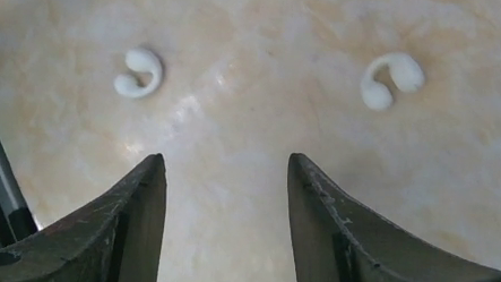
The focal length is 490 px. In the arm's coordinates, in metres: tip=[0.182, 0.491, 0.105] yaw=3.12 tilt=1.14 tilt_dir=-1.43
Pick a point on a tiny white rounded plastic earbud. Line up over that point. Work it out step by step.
Tiny white rounded plastic earbud: at (141, 59)
Where the gripper would land: (288, 186)
Offset right in the picture ~ -0.074 m
Offset up in the picture ~ 0.066 m
Picture right, in the arm's axes = (cos(yaw), sin(yaw)) = (cos(3.12), sin(3.12)) = (-1.000, 0.022)
Picture up, in the arm's axes = (-sin(yaw), cos(yaw)) = (-0.022, -1.000)
Move = offset right * picture right + offset up * picture up = -0.074 * (-1.000, 0.022) + 0.066 * (-0.022, -1.000) = (0.073, -0.068) m
Goal = tip + move = (0.182, 0.491) + (0.073, -0.068) = (0.255, 0.423) m
Distance to move = sqrt(0.073**2 + (-0.068)**2) = 0.100 m
Lined up before moving (within 0.02 m)? 0.100 >= 0.02, so no
